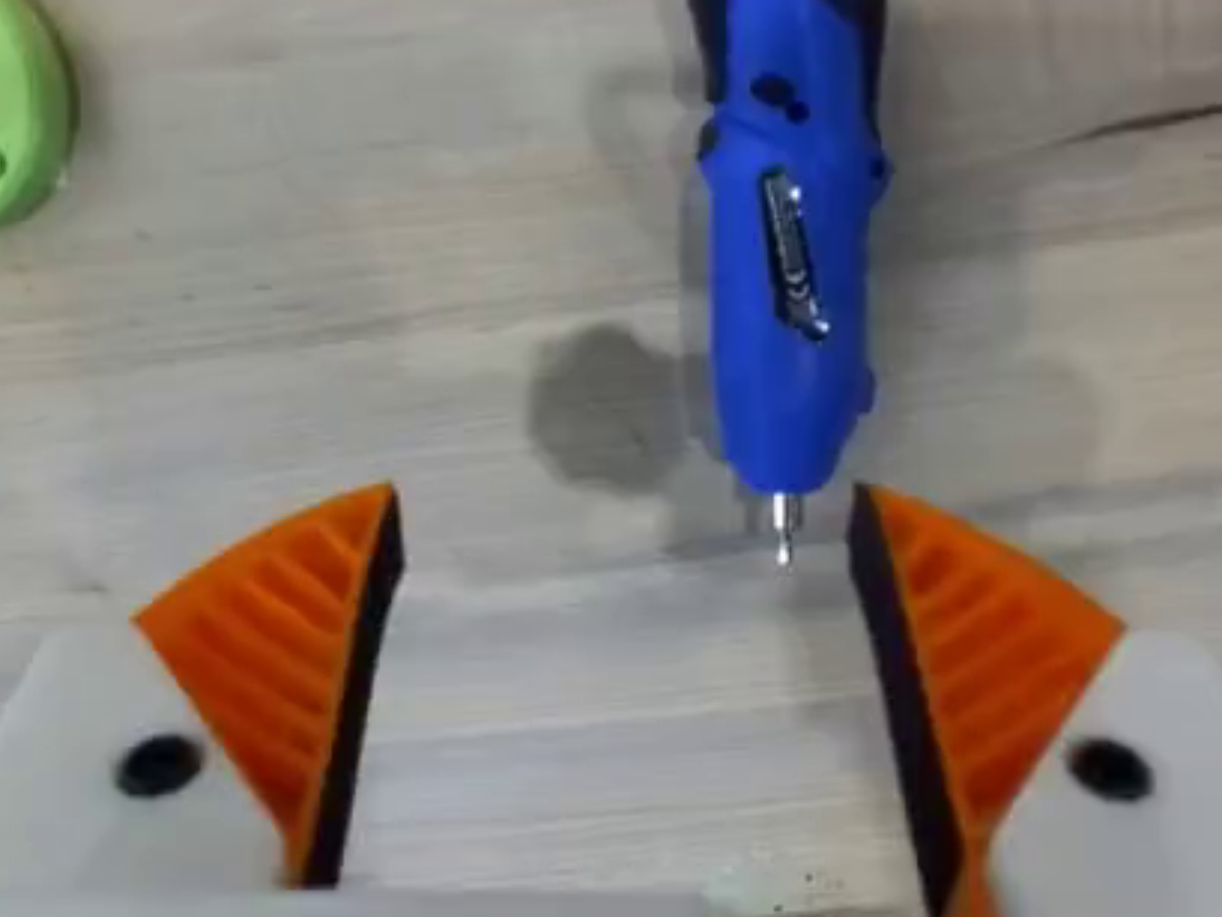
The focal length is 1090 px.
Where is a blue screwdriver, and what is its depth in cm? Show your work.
Pixel: (790, 13)
Opposite edges: (712, 262), (867, 257)
Size in the image = √((867 - 712)² + (262 - 257)²) = 155 px
Physical size ≈ 4.5 cm
Depth = focal length × physical size / size in the image = 1090 × 4.5 / 155 = 31.6 cm
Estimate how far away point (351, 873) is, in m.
0.412
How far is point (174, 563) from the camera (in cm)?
38.8
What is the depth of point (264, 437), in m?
0.375
